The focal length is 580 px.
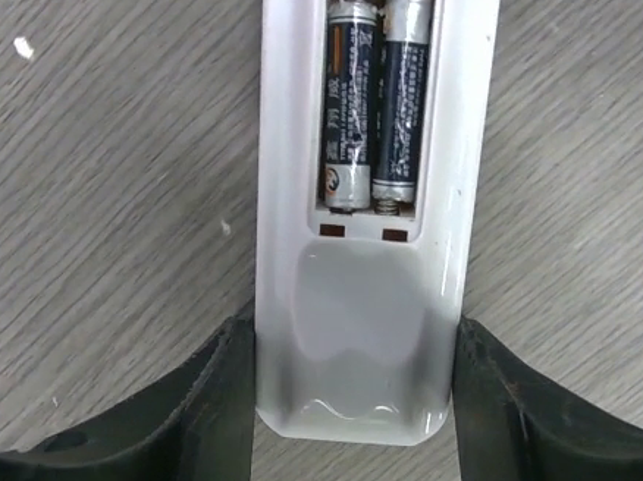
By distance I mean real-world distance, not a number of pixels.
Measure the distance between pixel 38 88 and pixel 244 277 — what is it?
0.066m

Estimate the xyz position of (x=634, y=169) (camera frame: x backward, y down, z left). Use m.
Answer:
(-0.135, -0.017, -0.076)

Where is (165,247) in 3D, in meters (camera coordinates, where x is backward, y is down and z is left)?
(-0.149, 0.002, 0.039)

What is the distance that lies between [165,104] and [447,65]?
2.66 inches

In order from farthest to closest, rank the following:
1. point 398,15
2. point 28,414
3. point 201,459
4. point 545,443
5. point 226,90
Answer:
point 28,414 > point 226,90 > point 398,15 > point 201,459 > point 545,443

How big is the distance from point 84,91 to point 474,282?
106 millimetres

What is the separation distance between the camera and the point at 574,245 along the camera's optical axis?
14.0 centimetres

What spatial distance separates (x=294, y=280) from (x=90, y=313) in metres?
0.062

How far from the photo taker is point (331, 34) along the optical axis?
0.386 ft

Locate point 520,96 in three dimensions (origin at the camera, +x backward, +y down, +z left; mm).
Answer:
(-134, -34, -47)

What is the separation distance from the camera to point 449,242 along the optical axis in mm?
122

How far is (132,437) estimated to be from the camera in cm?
7.7

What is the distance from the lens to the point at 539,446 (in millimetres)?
72

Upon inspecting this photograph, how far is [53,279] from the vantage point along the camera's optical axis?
15.4 cm

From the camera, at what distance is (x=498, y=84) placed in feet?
0.439

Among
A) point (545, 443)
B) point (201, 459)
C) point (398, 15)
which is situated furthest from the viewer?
point (398, 15)

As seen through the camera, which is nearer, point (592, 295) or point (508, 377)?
point (508, 377)

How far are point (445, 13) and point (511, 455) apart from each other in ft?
0.271

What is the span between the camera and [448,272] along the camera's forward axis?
0.124 meters

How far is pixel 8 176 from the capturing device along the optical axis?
0.149 metres

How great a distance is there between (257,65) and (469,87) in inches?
2.00

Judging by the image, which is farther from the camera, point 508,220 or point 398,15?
point 508,220

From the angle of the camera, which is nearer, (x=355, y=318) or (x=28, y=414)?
(x=355, y=318)
